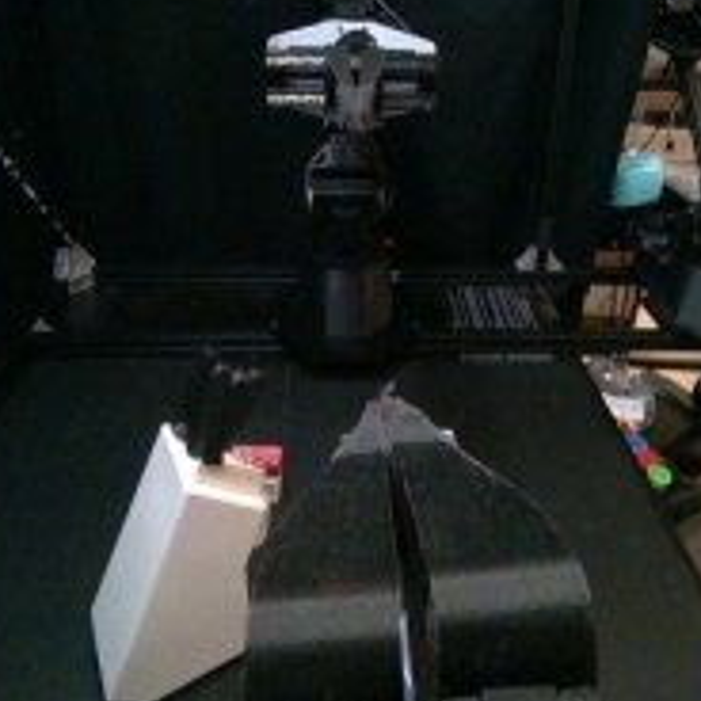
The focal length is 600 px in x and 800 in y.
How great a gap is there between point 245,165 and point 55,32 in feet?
0.973

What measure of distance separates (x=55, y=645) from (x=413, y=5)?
2.400ft

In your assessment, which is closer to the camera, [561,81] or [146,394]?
[146,394]

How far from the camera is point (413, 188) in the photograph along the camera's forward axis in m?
0.920

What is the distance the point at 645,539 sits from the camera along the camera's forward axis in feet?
1.672

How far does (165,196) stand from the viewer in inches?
37.54

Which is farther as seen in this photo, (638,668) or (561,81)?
(561,81)

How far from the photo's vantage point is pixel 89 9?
861 millimetres

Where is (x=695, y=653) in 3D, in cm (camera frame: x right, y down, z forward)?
(25.6, 16.9, 43.2)

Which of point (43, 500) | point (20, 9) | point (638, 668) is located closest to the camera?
point (638, 668)

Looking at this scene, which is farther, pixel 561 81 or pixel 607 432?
pixel 561 81

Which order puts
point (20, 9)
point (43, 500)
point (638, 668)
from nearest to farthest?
1. point (638, 668)
2. point (43, 500)
3. point (20, 9)

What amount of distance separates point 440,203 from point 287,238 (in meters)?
0.249

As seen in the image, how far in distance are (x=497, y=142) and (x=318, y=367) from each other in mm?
418

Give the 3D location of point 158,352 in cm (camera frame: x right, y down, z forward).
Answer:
(-23.1, 0.2, 72.8)

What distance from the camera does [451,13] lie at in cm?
83.7

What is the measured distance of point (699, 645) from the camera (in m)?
0.437

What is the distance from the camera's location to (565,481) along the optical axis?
0.560 metres

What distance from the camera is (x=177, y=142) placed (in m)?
0.926

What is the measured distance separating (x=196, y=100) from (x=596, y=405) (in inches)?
25.74

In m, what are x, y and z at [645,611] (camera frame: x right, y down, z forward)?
(0.232, 0.154, 0.459)

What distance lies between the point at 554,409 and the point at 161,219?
2.134ft

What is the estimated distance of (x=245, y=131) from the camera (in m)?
0.921
